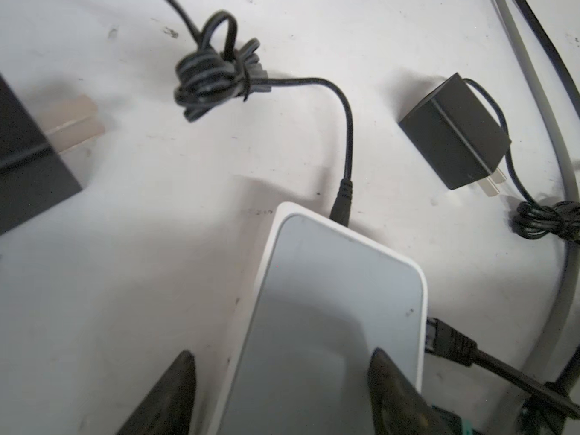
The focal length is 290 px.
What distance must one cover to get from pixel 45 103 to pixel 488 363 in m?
0.211

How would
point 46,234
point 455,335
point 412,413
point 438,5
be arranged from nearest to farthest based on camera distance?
1. point 412,413
2. point 46,234
3. point 455,335
4. point 438,5

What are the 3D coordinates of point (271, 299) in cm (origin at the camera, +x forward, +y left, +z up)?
(9.3, 0.6, -2.4)

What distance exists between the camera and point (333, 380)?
0.095m

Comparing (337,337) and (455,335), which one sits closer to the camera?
(337,337)

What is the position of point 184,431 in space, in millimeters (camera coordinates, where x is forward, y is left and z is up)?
(87, 31, -58)

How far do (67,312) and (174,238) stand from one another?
38 millimetres

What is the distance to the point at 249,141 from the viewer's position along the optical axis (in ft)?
0.416

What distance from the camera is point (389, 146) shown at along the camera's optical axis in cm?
16.0

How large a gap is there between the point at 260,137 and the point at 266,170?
0.049 feet

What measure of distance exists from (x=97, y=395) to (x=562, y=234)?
26.0cm

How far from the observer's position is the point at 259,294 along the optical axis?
92mm

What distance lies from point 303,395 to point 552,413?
0.447 ft

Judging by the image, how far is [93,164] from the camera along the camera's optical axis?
10.1cm

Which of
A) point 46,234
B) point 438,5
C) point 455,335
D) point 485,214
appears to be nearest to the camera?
point 46,234

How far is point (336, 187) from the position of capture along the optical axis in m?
0.140

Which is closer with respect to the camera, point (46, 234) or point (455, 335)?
point (46, 234)

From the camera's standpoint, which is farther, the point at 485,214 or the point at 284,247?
the point at 485,214

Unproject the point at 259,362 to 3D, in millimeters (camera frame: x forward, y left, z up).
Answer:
(87, 9, -40)

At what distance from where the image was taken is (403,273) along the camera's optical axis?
0.115m

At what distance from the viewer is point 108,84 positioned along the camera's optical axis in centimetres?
10.9

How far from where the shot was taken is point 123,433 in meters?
0.065

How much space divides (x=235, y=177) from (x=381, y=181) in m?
0.077
